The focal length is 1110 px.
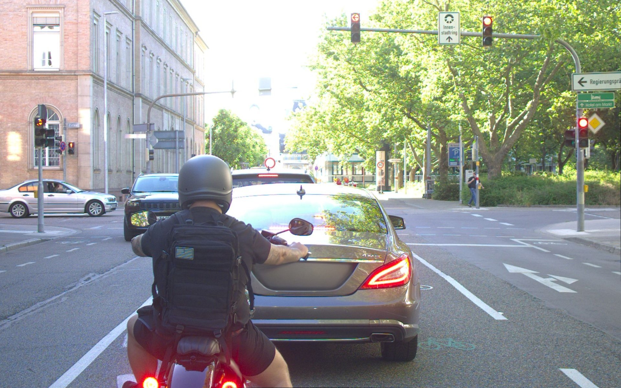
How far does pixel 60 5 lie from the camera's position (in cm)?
4822

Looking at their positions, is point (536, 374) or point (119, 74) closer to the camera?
point (536, 374)

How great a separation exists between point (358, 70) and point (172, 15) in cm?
1299

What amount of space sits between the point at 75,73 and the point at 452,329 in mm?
39427

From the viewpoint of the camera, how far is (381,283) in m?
8.08

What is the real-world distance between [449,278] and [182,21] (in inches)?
2450

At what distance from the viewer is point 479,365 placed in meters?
8.97

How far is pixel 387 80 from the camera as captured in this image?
70662mm

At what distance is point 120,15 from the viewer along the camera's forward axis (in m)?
53.4

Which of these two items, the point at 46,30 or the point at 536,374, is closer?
the point at 536,374

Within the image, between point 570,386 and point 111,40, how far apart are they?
45.4m

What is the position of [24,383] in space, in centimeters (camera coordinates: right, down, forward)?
(-213, 144, 831)

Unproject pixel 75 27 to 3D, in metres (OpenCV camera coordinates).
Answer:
(-10.15, -7.02, 48.27)

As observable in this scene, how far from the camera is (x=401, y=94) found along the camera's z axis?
7017 cm

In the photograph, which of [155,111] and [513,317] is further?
[155,111]

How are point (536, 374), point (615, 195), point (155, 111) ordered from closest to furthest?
point (536, 374), point (615, 195), point (155, 111)

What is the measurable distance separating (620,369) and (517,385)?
1.21 m

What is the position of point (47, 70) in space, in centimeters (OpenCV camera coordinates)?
(-1136, -520, 4827)

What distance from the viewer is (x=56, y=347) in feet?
32.9

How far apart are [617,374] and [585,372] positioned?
28 cm

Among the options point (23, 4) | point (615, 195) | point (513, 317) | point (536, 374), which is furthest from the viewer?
point (615, 195)

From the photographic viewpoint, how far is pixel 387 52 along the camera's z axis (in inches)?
2764

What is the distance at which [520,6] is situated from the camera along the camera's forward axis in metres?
49.3
